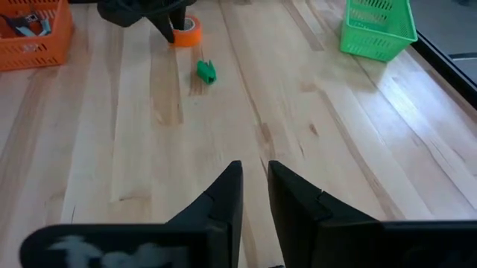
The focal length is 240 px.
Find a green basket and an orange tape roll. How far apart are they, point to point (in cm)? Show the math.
Green basket: at (381, 17), depth ≈ 48.7 cm
Orange tape roll: at (188, 37), depth ≈ 40.4 cm
Gap in the image plane ≈ 38.3 cm
Depth gap = 48.7 − 40.4 = 8.3 cm
Distance = √(gap in the image plane² + depth gap²) = √(38.3² + 8.3²) = 39.2 cm
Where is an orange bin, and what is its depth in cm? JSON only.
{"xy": [37, 51], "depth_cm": 33.9}
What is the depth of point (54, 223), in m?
0.240
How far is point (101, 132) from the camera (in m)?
0.304
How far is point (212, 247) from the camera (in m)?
0.040
